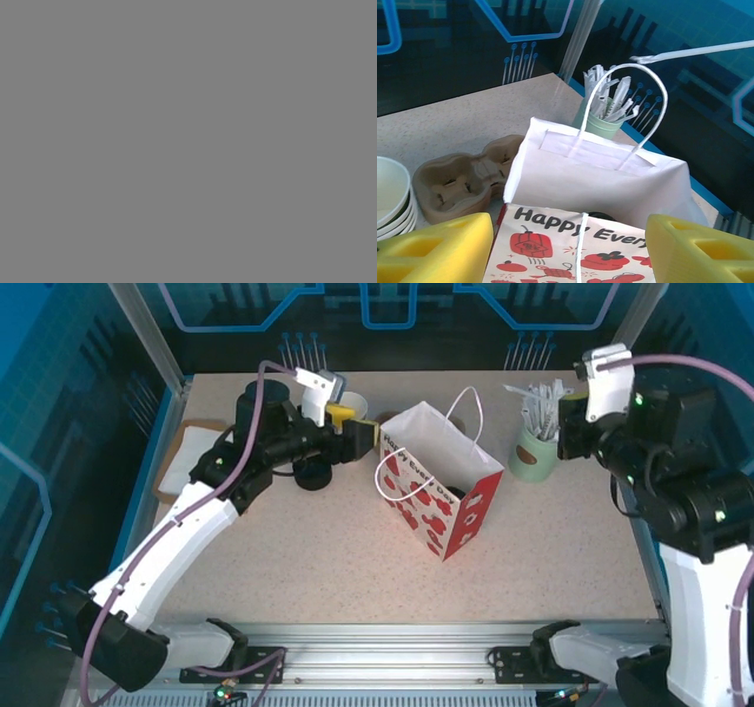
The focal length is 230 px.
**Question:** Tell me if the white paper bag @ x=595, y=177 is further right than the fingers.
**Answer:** yes

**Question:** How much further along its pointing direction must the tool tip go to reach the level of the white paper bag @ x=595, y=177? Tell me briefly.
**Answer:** 202 millimeters.

